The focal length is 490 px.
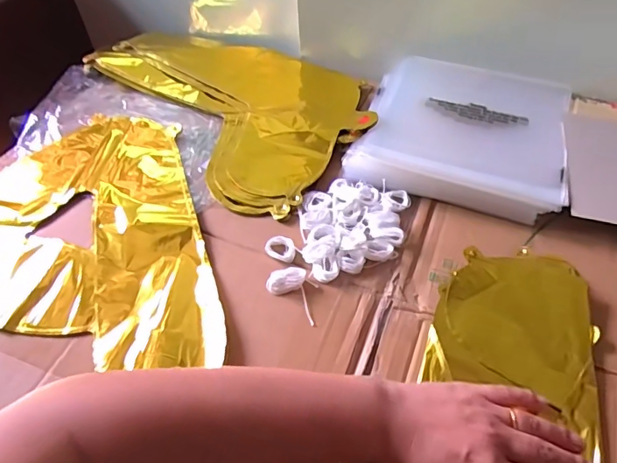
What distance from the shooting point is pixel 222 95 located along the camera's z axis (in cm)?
66.0

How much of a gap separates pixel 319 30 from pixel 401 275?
386mm

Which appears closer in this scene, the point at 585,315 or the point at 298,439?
the point at 298,439

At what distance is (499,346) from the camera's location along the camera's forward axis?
41.2 cm

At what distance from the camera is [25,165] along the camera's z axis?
0.610 m

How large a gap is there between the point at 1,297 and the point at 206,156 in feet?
0.827

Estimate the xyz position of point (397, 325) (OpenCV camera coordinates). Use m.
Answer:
(0.079, 0.082, 0.435)

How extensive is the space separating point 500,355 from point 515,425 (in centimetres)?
6.9

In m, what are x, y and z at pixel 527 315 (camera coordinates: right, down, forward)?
(0.189, 0.072, 0.424)

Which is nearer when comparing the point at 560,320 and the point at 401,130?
the point at 560,320

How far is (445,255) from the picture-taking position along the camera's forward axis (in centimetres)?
48.3

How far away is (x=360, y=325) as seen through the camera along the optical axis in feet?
1.433

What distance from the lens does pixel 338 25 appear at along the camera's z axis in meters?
0.669

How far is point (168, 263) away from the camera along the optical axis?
470 mm

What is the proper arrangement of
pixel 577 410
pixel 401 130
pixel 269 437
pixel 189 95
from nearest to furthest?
pixel 269 437 → pixel 577 410 → pixel 401 130 → pixel 189 95

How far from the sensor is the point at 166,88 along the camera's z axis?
665mm

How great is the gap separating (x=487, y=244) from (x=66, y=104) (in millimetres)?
572

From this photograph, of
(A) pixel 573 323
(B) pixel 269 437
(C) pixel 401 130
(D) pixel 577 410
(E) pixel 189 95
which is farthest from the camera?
(E) pixel 189 95

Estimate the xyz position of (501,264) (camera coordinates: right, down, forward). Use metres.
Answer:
(0.179, 0.031, 0.454)

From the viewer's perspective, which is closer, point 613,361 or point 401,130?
point 613,361

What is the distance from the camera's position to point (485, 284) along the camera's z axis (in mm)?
444

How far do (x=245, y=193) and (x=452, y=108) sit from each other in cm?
27.3

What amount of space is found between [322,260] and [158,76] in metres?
0.394
